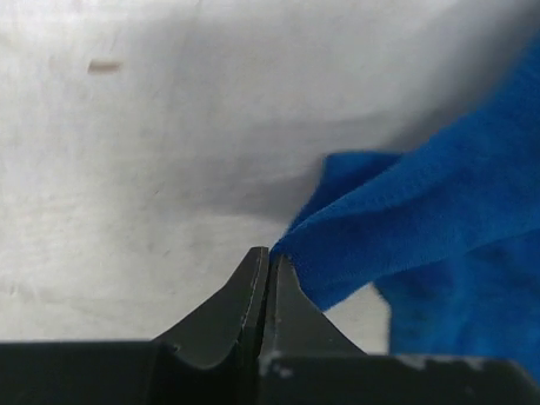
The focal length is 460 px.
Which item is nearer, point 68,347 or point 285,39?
point 68,347

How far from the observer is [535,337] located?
0.796 feet

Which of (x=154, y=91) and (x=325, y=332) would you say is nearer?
(x=325, y=332)

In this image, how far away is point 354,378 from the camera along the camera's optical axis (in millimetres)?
31

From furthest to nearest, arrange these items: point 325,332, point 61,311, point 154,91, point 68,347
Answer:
point 61,311, point 154,91, point 325,332, point 68,347

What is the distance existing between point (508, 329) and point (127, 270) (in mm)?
200

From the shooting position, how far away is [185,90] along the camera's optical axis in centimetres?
19.2

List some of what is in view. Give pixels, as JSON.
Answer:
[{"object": "towel", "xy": [500, 193]}]

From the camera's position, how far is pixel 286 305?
0.317ft

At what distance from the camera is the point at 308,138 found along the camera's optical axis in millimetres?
208

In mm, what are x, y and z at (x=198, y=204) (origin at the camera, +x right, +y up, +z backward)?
(-32, -1, -208)

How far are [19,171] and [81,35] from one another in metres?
0.060

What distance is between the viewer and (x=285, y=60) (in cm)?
19.6

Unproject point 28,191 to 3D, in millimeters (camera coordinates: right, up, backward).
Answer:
(-99, 5, -192)

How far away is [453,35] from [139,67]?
0.452ft

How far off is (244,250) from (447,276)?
0.332 feet

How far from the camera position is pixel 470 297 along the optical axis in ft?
0.784

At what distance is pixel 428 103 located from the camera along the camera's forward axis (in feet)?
0.702
